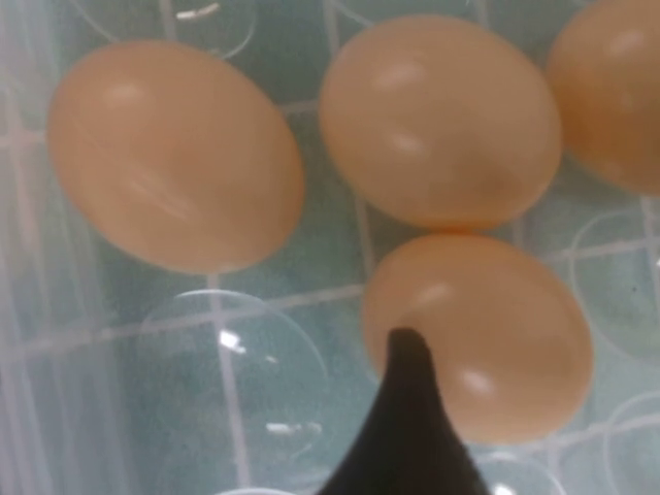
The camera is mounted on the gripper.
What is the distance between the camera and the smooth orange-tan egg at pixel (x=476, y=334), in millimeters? 128 millimeters
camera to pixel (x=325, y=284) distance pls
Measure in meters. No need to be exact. 0.16 meters
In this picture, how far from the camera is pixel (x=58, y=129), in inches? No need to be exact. 5 inches
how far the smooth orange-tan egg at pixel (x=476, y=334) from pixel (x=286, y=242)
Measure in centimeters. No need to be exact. 6 centimeters
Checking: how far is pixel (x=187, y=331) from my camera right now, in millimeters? 158 millimeters
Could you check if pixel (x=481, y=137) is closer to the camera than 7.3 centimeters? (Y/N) N
